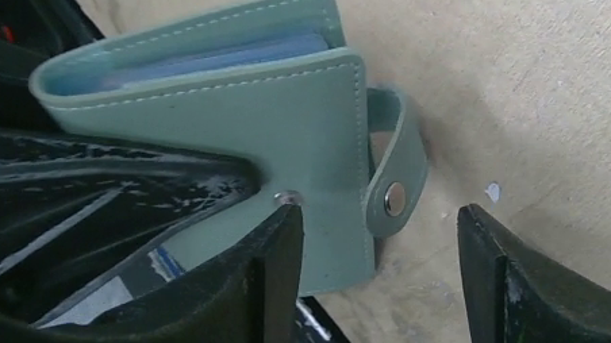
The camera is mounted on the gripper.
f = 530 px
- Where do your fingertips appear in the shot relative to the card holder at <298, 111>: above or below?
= below
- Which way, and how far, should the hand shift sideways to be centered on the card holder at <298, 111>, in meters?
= left by 0.021
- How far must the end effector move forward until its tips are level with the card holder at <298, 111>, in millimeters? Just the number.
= 15
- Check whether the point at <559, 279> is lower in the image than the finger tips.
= yes
